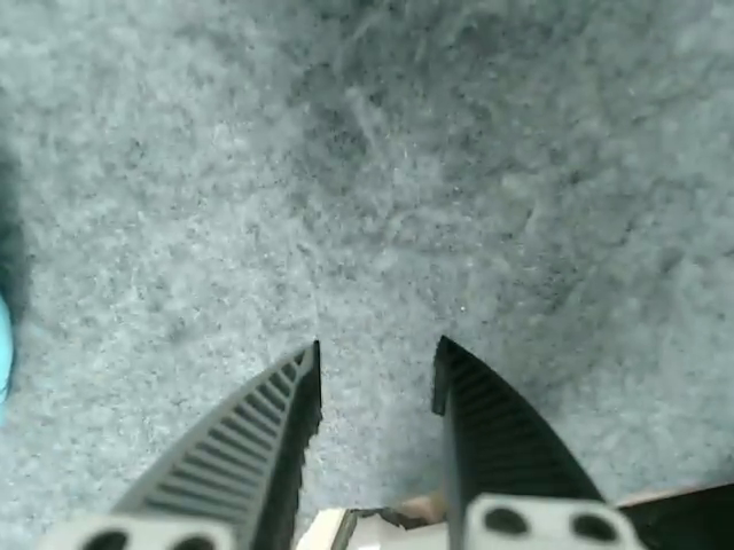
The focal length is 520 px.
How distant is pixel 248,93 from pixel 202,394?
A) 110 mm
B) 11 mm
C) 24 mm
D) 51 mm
A
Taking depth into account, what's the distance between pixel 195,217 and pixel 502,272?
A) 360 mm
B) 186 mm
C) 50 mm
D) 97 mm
D
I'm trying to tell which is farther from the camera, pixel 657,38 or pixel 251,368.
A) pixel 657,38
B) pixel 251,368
B
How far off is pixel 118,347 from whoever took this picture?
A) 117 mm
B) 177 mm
B
